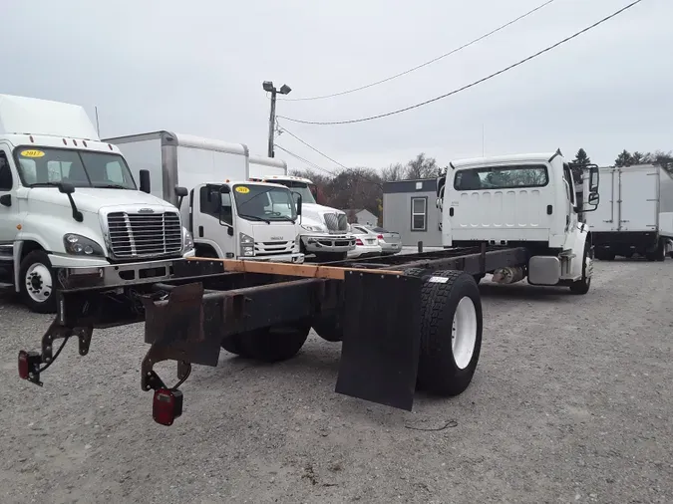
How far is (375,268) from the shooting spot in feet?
15.2

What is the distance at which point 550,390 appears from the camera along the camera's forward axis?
4.50 metres

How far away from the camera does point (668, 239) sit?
21.9 metres

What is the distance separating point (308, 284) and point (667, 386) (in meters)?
3.25

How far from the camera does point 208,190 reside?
10703 millimetres

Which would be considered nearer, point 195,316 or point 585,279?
point 195,316

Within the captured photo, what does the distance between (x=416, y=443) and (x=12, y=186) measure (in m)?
7.59

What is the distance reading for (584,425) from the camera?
377cm

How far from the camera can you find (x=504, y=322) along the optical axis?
752 cm

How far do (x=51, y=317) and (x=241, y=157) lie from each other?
6.56 metres

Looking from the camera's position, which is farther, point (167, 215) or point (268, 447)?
point (167, 215)

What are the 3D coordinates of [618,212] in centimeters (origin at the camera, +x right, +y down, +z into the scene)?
(1059, -148, 2003)

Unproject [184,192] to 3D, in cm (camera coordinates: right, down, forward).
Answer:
(-291, -114, 1026)

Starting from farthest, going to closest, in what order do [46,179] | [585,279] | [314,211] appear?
[314,211], [585,279], [46,179]

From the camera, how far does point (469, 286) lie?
447cm

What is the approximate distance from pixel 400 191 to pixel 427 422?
2568 centimetres

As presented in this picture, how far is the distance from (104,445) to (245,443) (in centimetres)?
92

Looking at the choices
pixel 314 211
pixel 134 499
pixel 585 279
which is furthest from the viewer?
pixel 314 211

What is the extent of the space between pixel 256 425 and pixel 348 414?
68 centimetres

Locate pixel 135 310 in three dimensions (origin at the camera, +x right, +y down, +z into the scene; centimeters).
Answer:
(-145, 42, 385)

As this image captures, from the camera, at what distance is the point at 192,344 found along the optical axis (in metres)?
2.94

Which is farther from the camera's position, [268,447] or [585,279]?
[585,279]

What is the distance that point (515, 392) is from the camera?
4441 mm
